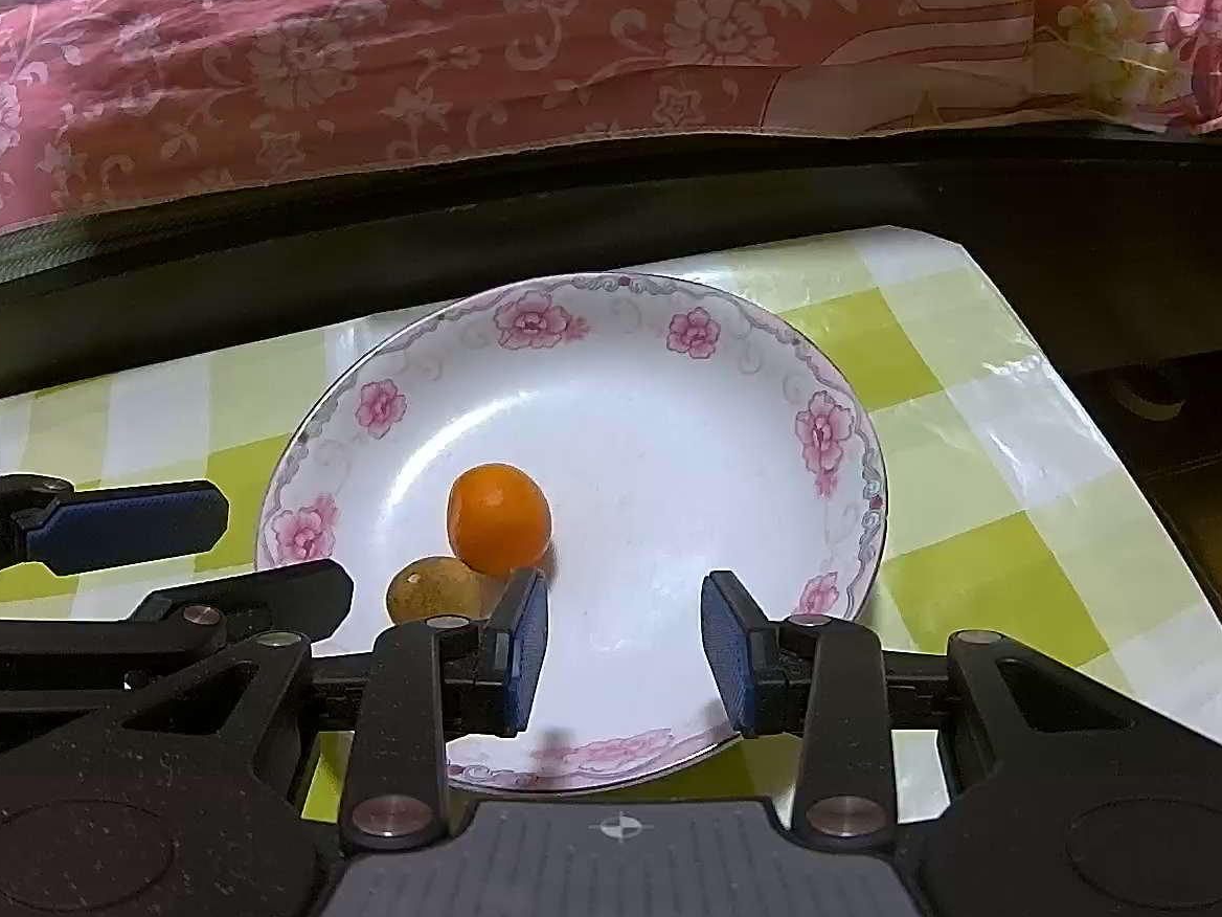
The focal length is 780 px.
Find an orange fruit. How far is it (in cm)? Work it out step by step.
Location: (495, 510)
Edges: (499, 464), (499, 576)
Apparent size = 576 - 464 = 112 px
Actual size ≈ 3.2 cm
Depth = focal length · actual size / apparent size = 780 · 3.2 / 112 = 22.3 cm
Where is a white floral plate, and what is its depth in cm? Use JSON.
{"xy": [686, 434], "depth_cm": 25.4}
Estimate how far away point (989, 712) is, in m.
0.07
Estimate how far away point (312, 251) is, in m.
0.30
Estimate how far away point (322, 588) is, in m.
0.16
